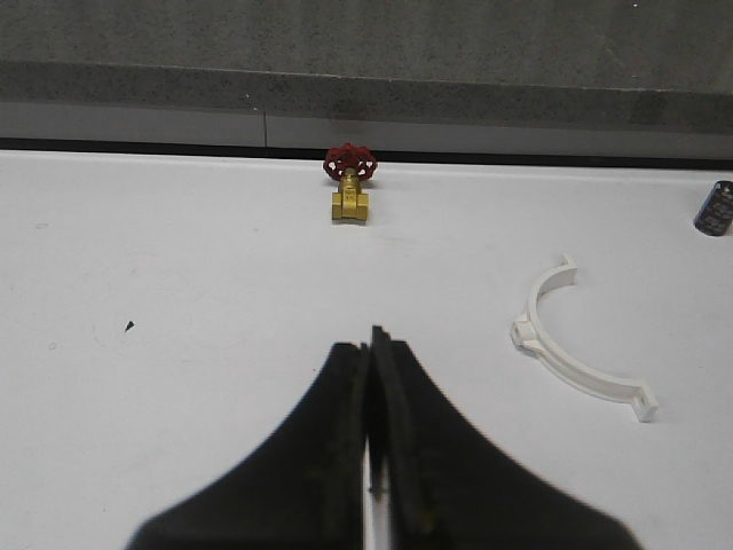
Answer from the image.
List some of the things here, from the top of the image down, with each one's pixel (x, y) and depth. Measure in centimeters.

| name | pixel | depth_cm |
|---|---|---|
| brass valve with red handle | [351, 165] | 54.7 |
| white curved plastic part | [528, 334] | 42.2 |

